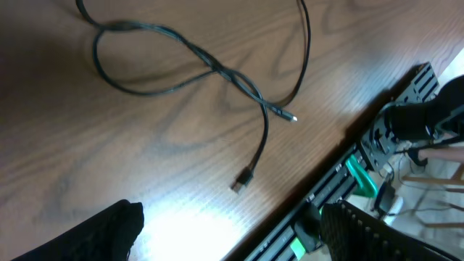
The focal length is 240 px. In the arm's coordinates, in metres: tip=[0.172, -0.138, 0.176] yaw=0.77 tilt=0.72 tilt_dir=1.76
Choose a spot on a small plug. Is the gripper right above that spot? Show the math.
Small plug: at (243, 178)
Spot straight below the gripper: (159, 179)
Error right in the picture ≈ 0.107 m
Error up in the picture ≈ -0.002 m
Picture right, in the arm's axes = (cos(yaw), sin(yaw)) = (cos(0.77), sin(0.77)) = (0.718, 0.696)
Picture up, in the arm's axes = (-sin(yaw), cos(yaw)) = (-0.696, 0.718)
Move = error right · picture right + error up · picture up = 0.107 · (0.718, 0.696) + (-0.002) · (-0.696, 0.718) = (0.078, 0.073) m
New position = tip + move = (0.172, -0.138) + (0.078, 0.073) = (0.250, -0.065) m
Length of the move = √(0.078² + 0.073²) = 0.107 m
Lined up (within 0.02 m)? 0.107 ≥ 0.02, so no
